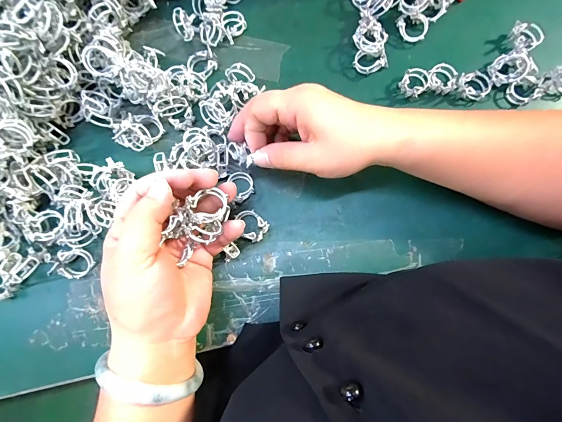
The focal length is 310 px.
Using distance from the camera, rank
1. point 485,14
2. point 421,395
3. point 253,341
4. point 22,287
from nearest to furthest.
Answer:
point 421,395 → point 253,341 → point 22,287 → point 485,14

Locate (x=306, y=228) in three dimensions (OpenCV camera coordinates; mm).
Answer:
(23, 16, 284)

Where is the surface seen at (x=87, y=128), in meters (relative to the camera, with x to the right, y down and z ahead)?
(-0.192, -0.082, 0.308)

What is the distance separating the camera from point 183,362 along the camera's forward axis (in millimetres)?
208

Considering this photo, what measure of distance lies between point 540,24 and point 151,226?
1.364 feet

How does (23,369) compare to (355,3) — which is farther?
(355,3)

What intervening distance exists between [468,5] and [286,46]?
194mm

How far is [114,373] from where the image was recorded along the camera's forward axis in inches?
7.35

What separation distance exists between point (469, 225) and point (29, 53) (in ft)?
1.322

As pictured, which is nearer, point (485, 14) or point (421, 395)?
point (421, 395)

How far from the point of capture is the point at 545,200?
0.232m

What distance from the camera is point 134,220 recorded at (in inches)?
6.97

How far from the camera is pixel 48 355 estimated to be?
0.265m

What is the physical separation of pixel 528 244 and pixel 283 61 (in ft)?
0.938

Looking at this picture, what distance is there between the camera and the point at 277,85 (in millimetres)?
316

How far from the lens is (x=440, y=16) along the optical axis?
12.43 inches

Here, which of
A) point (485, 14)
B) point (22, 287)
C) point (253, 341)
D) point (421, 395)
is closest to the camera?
point (421, 395)

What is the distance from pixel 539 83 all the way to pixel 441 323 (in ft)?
0.901

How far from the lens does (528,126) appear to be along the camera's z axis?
0.223m

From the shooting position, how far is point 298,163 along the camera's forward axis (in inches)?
9.12

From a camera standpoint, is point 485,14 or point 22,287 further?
point 485,14

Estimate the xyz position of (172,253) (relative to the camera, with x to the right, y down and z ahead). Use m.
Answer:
(-0.079, 0.031, 0.227)

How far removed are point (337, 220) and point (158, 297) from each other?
0.168 m
